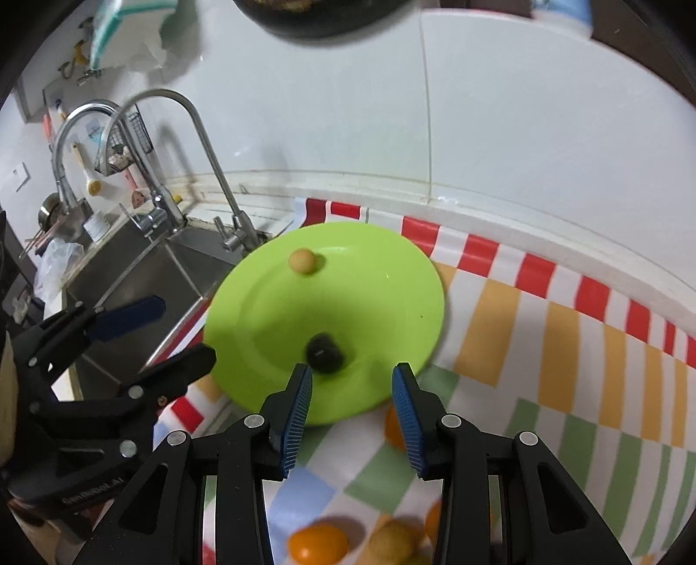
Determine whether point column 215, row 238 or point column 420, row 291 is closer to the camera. Point column 420, row 291
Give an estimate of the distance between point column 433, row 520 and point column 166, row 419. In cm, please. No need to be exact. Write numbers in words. Twenty-three centimetres
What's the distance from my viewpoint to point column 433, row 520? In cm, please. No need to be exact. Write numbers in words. Eleven centimetres
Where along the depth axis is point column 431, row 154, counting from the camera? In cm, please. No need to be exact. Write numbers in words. Twenty-three centimetres
